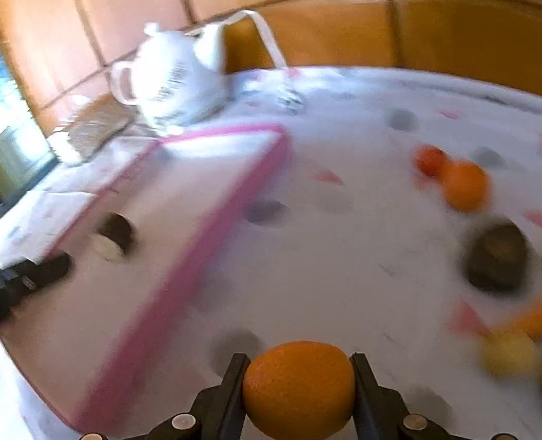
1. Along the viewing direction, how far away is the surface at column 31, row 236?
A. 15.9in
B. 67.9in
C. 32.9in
A
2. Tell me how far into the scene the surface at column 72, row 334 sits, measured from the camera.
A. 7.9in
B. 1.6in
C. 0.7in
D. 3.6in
A
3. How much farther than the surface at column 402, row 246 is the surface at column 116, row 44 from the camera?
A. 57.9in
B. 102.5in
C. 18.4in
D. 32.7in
C
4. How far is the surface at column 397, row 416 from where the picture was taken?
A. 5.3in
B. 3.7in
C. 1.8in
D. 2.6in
D
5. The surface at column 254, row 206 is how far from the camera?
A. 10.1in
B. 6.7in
A
